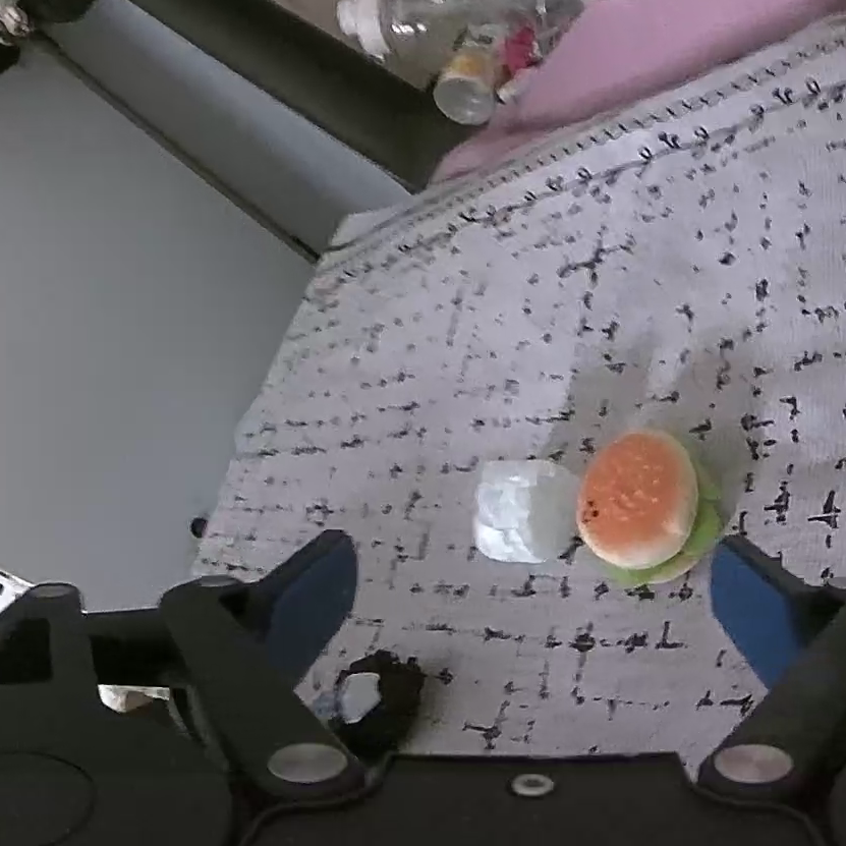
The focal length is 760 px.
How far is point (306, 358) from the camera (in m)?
0.568
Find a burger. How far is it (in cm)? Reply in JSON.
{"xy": [639, 501], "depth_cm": 26.2}
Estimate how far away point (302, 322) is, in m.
0.616
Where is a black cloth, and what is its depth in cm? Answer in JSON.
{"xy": [380, 699], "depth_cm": 31.8}
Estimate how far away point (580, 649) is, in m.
0.280
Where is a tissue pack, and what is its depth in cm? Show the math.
Location: (522, 511)
Edges: (521, 563), (529, 459)
Span in the image = sqrt((529 - 521)^2 + (563 - 459)^2) = 104 px
True span: about 4.2 cm
Depth = focal length * true span / span in the image = 760 * 4.2 / 104 = 30.7 cm
